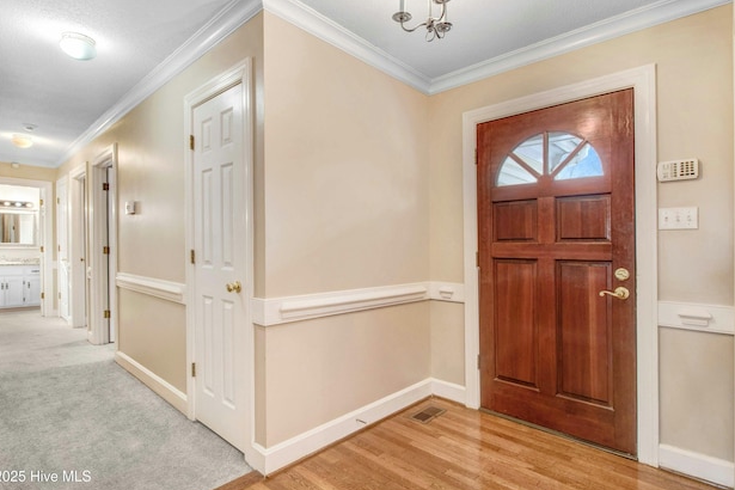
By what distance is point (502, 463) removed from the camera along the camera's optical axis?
2.04m

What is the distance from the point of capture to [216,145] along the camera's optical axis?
2288 mm

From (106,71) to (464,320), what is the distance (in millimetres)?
3332

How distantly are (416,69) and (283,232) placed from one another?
66.7 inches

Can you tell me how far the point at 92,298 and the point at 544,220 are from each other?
4858 millimetres

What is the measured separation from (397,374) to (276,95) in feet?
6.71

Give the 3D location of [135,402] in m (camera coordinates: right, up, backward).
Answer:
(-1.77, -1.20, -2.78)

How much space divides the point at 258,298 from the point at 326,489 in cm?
101

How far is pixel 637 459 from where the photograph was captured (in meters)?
2.05

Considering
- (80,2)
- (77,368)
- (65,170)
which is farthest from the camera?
(65,170)

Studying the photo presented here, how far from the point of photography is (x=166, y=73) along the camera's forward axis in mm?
2720

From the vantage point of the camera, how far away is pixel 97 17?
210cm

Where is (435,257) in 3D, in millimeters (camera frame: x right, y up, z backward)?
(556, -103, -2999)

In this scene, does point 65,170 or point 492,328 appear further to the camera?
point 65,170

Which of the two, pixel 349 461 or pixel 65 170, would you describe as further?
pixel 65 170

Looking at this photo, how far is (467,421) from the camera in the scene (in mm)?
2531

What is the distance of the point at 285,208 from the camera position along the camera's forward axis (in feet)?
6.58

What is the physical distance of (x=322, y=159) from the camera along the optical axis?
2.21 metres

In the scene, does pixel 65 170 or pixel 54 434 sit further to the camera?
pixel 65 170

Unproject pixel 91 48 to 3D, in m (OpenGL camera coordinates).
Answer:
(-1.79, 1.28, -2.36)

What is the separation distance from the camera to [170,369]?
9.15ft

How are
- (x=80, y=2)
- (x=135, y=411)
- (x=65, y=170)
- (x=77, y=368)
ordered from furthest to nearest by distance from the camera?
(x=65, y=170) > (x=77, y=368) > (x=135, y=411) > (x=80, y=2)

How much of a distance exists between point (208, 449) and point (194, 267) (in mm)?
1132
